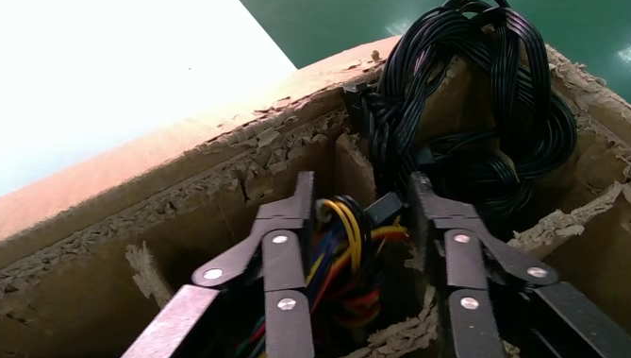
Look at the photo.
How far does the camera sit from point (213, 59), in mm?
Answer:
Roughly 565 mm
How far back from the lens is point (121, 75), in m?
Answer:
Roughly 0.546 m
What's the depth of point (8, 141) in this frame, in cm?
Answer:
Roughly 49.1 cm
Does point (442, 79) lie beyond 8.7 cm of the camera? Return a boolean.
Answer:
True
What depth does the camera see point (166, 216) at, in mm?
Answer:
Roughly 167 mm
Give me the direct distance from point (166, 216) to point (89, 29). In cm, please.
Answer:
Roughly 54.4 cm
